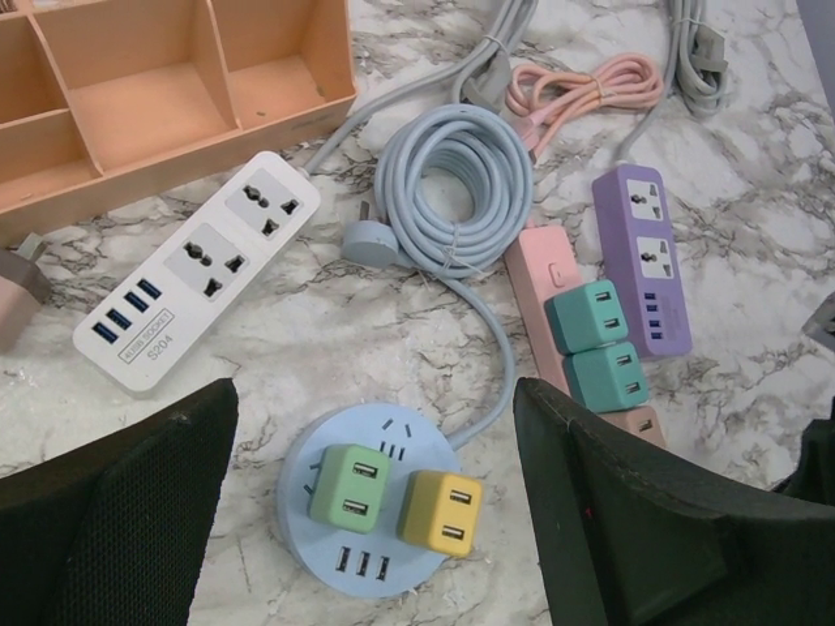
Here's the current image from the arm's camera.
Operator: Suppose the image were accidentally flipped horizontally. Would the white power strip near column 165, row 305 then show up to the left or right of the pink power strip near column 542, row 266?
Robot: right
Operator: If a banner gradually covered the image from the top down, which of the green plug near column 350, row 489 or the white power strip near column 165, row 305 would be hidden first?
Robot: the white power strip
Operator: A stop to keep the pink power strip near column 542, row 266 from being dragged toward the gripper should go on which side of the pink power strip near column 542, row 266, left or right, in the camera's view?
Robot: left
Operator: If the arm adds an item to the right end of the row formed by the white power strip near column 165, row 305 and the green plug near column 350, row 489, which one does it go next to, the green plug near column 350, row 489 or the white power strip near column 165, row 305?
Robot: the green plug
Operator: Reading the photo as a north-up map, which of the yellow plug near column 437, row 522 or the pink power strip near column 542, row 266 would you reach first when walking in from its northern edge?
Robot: the pink power strip
